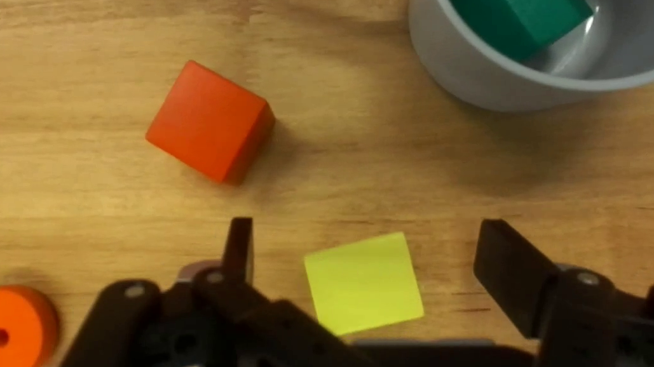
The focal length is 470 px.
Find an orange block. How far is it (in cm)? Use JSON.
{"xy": [211, 122], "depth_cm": 15.9}
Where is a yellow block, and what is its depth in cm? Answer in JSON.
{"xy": [364, 284], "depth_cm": 15.1}
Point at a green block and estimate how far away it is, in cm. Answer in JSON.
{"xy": [518, 4], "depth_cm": 14.0}
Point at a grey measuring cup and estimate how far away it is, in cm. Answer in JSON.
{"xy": [480, 75], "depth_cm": 13.9}
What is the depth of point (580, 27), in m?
0.17
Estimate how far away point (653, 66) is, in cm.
12.5
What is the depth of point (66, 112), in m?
0.20
